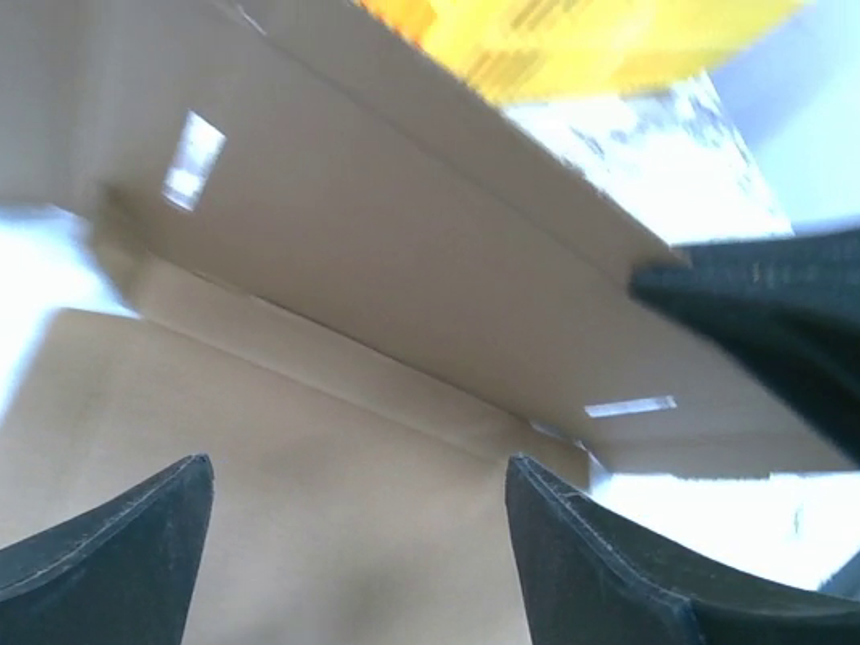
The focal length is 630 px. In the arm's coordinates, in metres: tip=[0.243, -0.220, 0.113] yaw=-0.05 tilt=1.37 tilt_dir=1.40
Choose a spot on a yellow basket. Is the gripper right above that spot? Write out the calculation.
Yellow basket: at (516, 49)
Where the gripper would land: (229, 555)
Error right in the picture ≈ 0.101 m
Error up in the picture ≈ 0.257 m
Picture right, in the arm's axes = (cos(yaw), sin(yaw)) = (cos(-0.05), sin(-0.05)) = (0.999, -0.050)
Picture up, in the arm's axes = (-sin(yaw), cos(yaw)) = (0.050, 0.999)
Move = error right × picture right + error up × picture up = 0.101 × (0.999, -0.050) + 0.257 × (0.050, 0.999) = (0.114, 0.252) m
Target = tip + move = (0.243, -0.220) + (0.114, 0.252) = (0.357, 0.032) m
Length of the move = √(0.114² + 0.252²) = 0.277 m
Lined up (within 0.02 m)? 0.277 ≥ 0.02, so no
